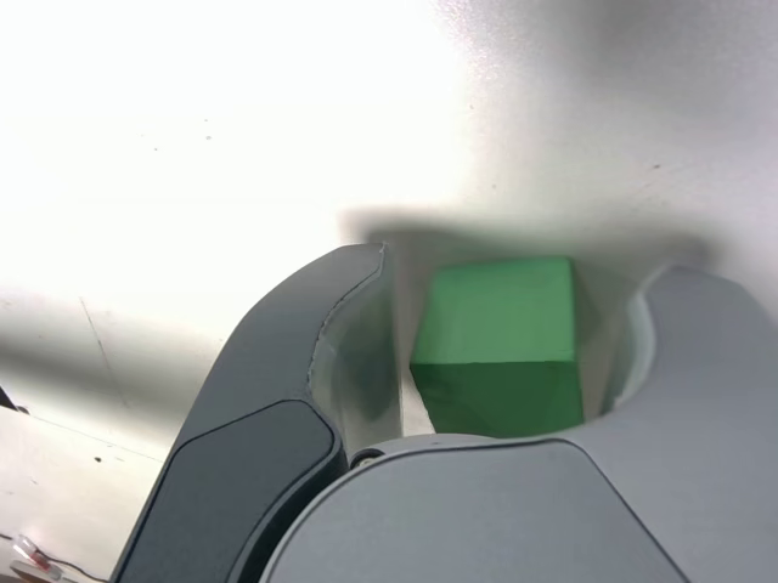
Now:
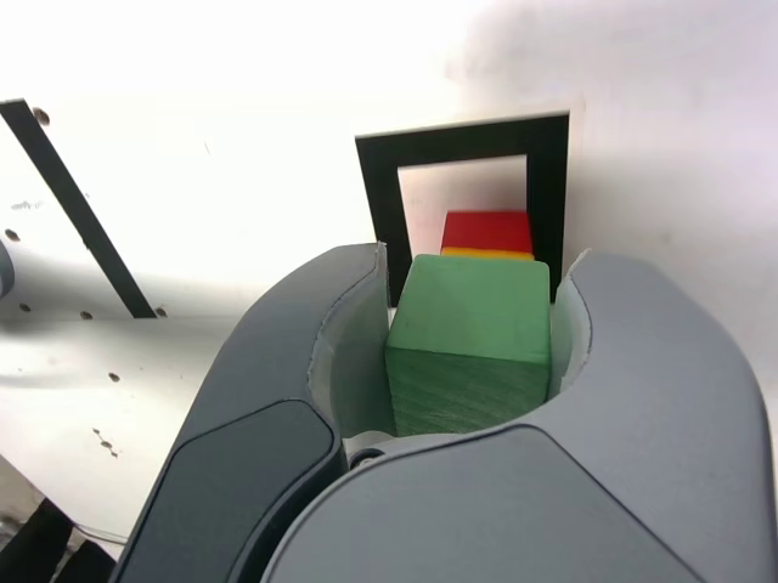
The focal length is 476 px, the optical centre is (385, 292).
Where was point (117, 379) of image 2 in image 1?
out of view
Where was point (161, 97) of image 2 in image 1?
[58, 295]
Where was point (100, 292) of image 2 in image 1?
out of view
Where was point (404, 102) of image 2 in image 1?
hidden
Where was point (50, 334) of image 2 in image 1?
out of view
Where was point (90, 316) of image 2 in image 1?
out of view
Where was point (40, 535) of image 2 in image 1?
out of view
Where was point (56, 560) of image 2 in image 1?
out of view
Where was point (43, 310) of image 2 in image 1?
out of view
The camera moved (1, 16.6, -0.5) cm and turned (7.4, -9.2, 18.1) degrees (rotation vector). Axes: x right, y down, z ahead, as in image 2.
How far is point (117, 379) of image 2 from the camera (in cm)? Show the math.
Same point in image 1: out of view, so can't triangulate
Depth ≈ 38.8 cm
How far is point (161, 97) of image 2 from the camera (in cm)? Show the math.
Same point in image 1: (58, 295)
Lens distortion: small
With the camera's turn undone = (58, 295) rotated by (-7.4, 9.2, -18.1) degrees = (178, 437)
Parallax in y = 437 - 97 = 340 px
Pixels from centre = 437 - 292 = 145 px
Depth = (focal length * move down - pixels from centre * move ahead) / parallax = (476 * 16.6 - 145 * (-0.5)) / 340 = (7901.6 - (-72.5)) / 340 = 7974.1 / 340 = 23.5 cm
